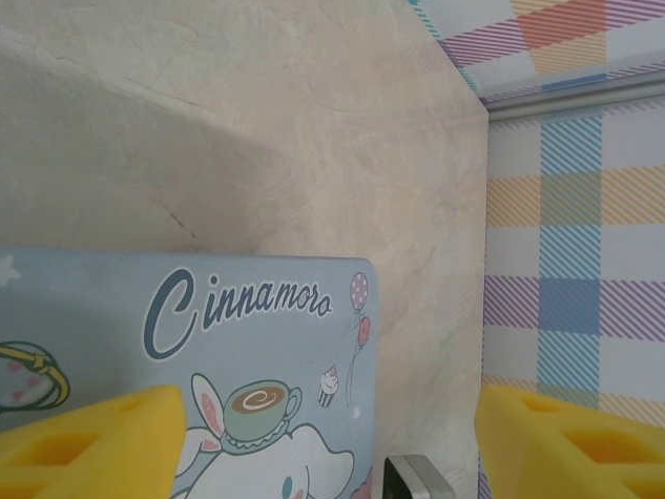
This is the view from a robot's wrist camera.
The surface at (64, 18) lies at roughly 0.151 metres from the camera.
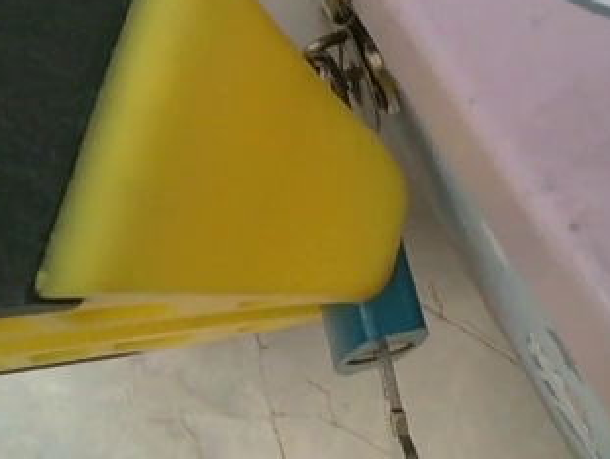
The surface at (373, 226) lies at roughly 0.083 metres from the camera.
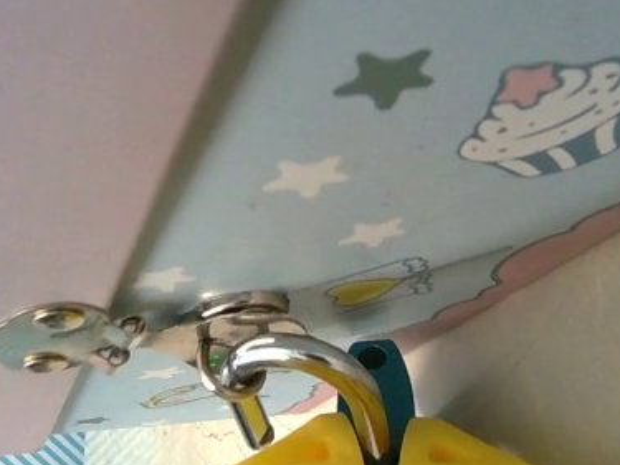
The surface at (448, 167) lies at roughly 0.063 metres from the camera.
